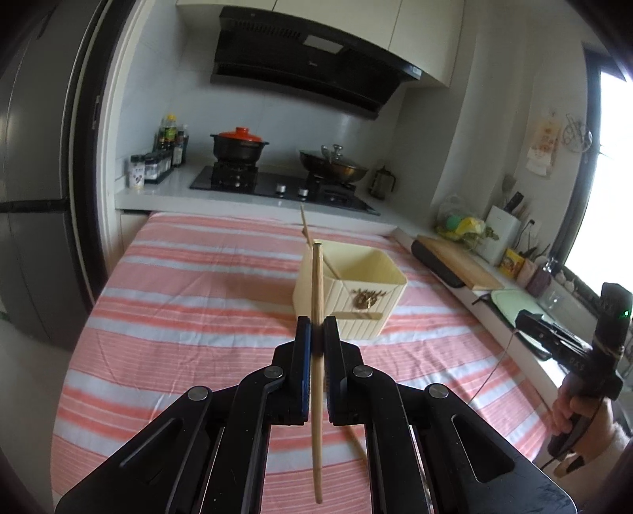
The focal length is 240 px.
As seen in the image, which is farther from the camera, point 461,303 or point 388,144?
point 388,144

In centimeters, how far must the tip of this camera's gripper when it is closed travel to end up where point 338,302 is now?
22.4

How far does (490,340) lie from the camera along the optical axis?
1.570ft

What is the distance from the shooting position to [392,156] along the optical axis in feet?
4.182

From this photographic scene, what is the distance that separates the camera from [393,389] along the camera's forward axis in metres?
0.063

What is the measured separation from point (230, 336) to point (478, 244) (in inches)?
42.56

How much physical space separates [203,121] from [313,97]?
55.2 cm

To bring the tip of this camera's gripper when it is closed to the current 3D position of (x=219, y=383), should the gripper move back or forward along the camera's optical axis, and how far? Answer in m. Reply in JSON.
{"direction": "forward", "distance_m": 0.139}

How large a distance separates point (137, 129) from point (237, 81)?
0.520 m

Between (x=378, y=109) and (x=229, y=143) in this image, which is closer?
(x=229, y=143)

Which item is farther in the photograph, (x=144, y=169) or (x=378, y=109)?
(x=378, y=109)

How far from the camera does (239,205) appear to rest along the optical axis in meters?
0.695

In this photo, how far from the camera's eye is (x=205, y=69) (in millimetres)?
818

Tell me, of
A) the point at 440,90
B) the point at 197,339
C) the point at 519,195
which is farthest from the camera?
the point at 440,90

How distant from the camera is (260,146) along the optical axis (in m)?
0.874

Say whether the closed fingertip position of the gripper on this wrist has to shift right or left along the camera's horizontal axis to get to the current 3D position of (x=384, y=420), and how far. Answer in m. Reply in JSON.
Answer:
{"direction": "right", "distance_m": 0.018}

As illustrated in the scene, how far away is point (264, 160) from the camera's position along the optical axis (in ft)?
3.849

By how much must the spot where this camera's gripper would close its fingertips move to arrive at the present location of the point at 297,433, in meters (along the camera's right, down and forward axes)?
(-0.020, 0.170, 0.107)

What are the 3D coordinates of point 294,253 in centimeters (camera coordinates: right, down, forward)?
(-4.9, -2.1, 61.9)

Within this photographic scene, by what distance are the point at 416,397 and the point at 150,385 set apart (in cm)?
31.0

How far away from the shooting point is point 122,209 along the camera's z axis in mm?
584

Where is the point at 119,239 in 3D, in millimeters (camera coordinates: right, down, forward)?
(-636, -72, 609)

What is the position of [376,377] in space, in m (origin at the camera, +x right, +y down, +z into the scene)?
(0.020, 0.037, 0.070)

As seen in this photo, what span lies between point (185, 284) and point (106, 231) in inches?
17.22

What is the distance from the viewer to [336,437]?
24.4 cm

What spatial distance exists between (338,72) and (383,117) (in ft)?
1.456

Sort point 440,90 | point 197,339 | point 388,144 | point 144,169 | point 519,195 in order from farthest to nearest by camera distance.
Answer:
point 388,144, point 440,90, point 519,195, point 144,169, point 197,339
